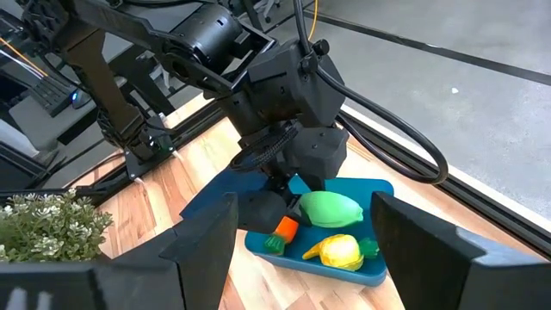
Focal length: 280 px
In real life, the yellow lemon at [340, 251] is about 6.3 centimeters long.
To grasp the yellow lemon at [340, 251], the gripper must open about 4.1 centimeters.
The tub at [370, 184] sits 37.8 centimeters from the camera.
